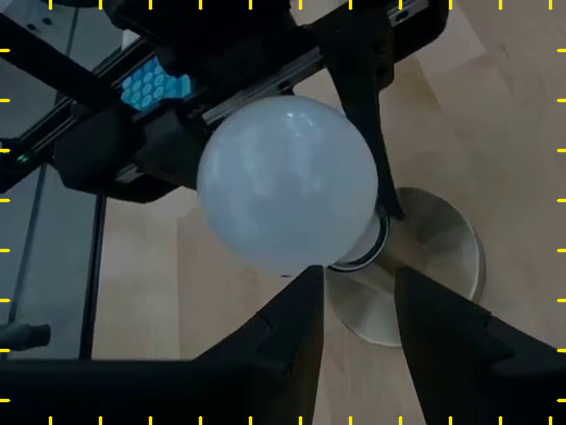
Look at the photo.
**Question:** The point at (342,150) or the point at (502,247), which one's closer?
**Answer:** point at (342,150)

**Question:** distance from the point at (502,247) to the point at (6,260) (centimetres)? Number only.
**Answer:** 295.7

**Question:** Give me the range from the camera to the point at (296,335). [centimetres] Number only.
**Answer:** 6.7

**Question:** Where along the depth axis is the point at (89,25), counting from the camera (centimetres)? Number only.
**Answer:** 338.1

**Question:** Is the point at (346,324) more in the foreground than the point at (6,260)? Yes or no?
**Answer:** Yes

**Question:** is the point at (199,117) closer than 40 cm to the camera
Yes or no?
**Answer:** Yes

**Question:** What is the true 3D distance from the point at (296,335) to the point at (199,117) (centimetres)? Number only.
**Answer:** 13.9

